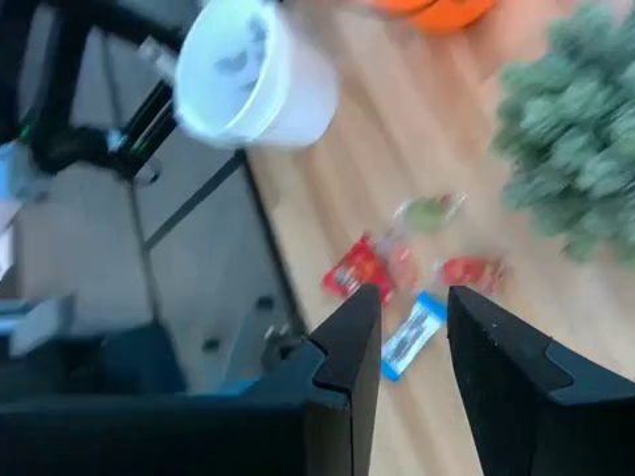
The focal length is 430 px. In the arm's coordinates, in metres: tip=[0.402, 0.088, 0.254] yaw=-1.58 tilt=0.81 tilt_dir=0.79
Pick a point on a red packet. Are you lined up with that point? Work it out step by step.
Red packet: pixel (357, 270)
Spot straight below the gripper: (613, 309)
Error right in the picture ≈ -0.216 m
Error up in the picture ≈ 0.038 m
Picture right, in the arm's axes = (cos(yaw), sin(yaw)) = (cos(-1.58), sin(-1.58)) = (-0.009, -1.000)
Picture up, in the arm's axes = (-sin(yaw), cos(yaw)) = (1.000, -0.009)
Move = error right × picture right + error up × picture up = -0.216 × (-0.009, -1.000) + 0.038 × (1.000, -0.009) = (0.040, 0.216) m
Goal = tip + move = (0.402, 0.088) + (0.040, 0.216) = (0.442, 0.304) m
Distance to move = √(0.040² + 0.216²) = 0.220 m
Lined up (within 0.02 m)? 0.220 ≥ 0.02, so no
